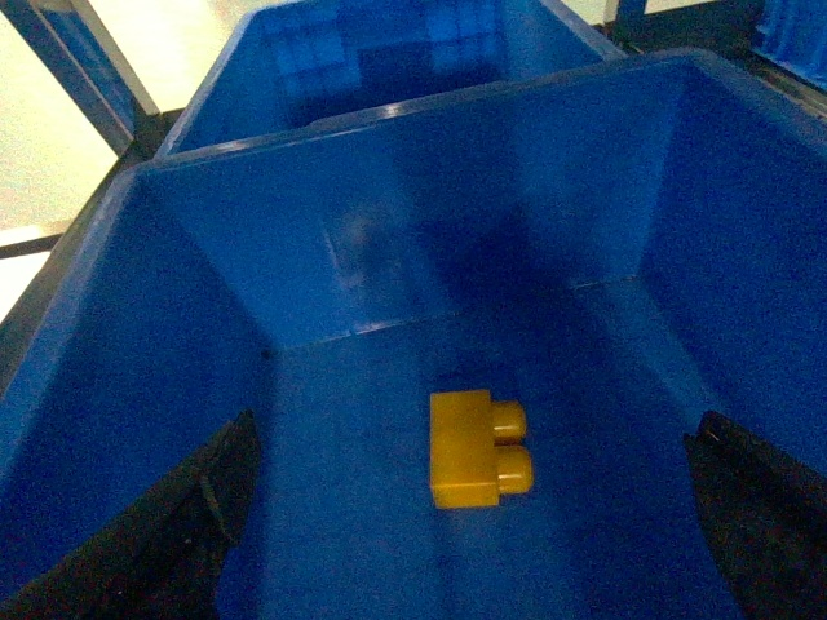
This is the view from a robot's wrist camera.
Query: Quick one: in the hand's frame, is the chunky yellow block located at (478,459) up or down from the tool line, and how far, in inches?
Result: down by 6.0
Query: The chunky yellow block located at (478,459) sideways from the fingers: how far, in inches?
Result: right by 1.0
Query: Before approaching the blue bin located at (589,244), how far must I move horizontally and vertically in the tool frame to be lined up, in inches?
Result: right by 4.6, then down by 3.1
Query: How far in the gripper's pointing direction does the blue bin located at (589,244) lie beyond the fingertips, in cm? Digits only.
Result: 28.6
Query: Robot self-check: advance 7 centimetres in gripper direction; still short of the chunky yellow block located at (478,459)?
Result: yes
